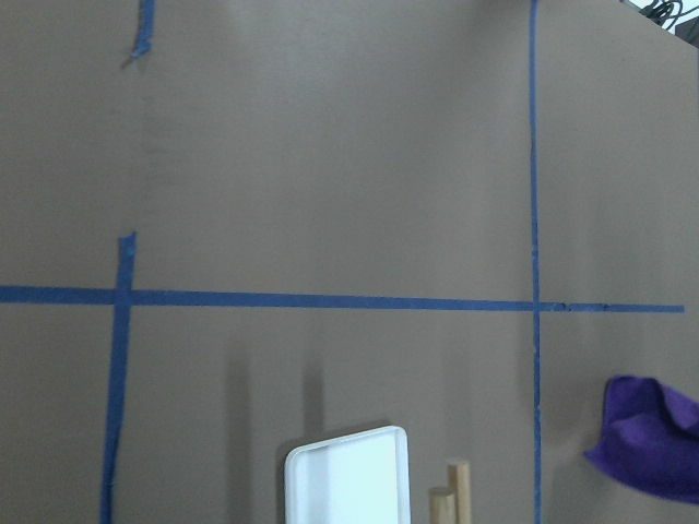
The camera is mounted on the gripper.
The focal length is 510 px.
real distance pixel (603,50) to pixel (545,150) (mm) = 193
pixel (404,487) z distance from camera (mm) = 425
depth of pixel (94,417) (mm) = 307
estimated 3D distance, pixel (94,417) to pixel (643,96) (mm) = 745
pixel (545,150) camera range (mm) = 562
